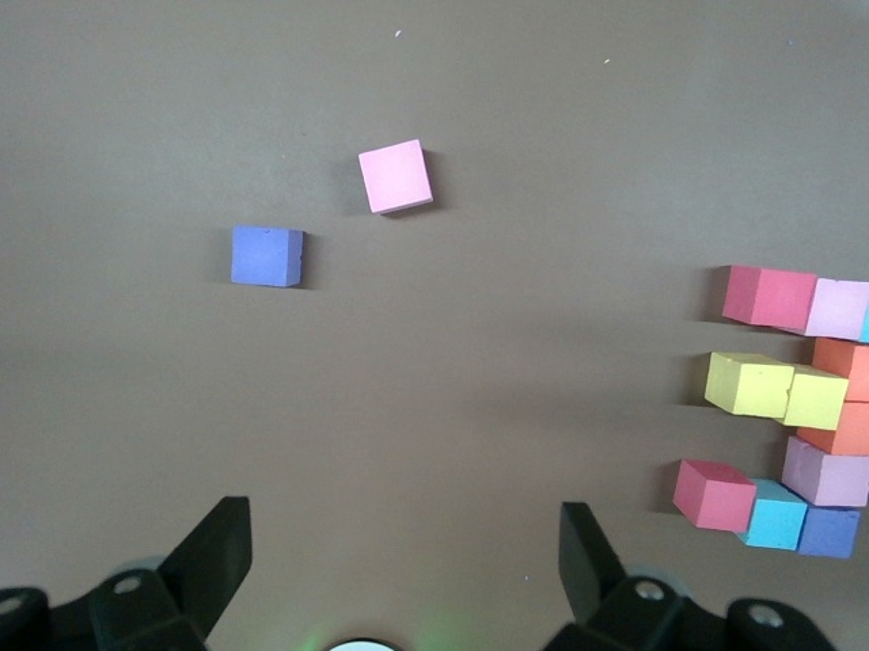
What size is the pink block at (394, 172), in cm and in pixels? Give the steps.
True size ~ 6.3 cm
Endpoints: (388, 146), (403, 208)
Size in pixels = sqrt((403 - 388)**2 + (208 - 146)**2) = 64 px
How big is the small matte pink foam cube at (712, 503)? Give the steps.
True size ~ 8.1 cm
Endpoints: (708, 527), (721, 462)
Size in pixels = sqrt((721 - 708)**2 + (527 - 462)**2) = 66 px
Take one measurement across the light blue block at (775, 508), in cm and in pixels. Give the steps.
True size ~ 7.6 cm
Endpoints: (765, 547), (782, 485)
Size in pixels = sqrt((782 - 765)**2 + (547 - 485)**2) = 64 px
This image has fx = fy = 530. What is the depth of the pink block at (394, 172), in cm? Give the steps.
Distance from the camera = focal length * true size / size in pixels = 530 * 6.3 / 64 = 52.2 cm
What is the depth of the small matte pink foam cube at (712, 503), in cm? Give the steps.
Distance from the camera = focal length * true size / size in pixels = 530 * 8.1 / 66 = 65.0 cm
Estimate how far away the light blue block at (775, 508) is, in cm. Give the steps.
Distance from the camera = focal length * true size / size in pixels = 530 * 7.6 / 64 = 62.9 cm
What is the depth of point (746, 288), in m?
0.571
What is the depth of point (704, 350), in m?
0.624
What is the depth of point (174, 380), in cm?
62.8
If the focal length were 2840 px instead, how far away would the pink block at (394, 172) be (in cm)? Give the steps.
Distance from the camera = focal length * true size / size in pixels = 2840 * 6.3 / 64 = 279.6 cm
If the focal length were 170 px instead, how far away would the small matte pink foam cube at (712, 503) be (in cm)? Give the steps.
Distance from the camera = focal length * true size / size in pixels = 170 * 8.1 / 66 = 20.9 cm
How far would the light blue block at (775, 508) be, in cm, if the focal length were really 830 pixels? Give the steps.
Distance from the camera = focal length * true size / size in pixels = 830 * 7.6 / 64 = 98.6 cm
